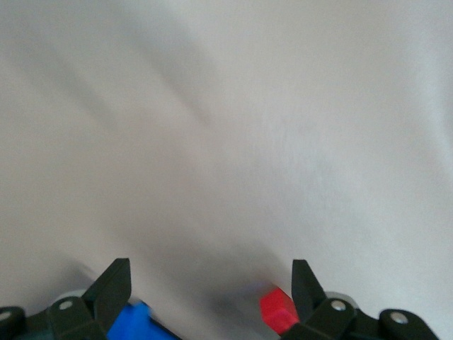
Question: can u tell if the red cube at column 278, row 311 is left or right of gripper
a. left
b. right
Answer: b. right

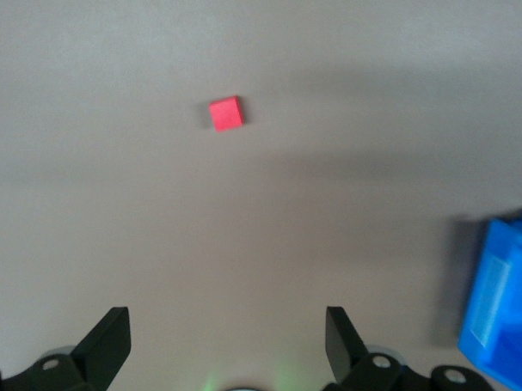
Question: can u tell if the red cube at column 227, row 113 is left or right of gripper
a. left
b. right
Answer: a. left

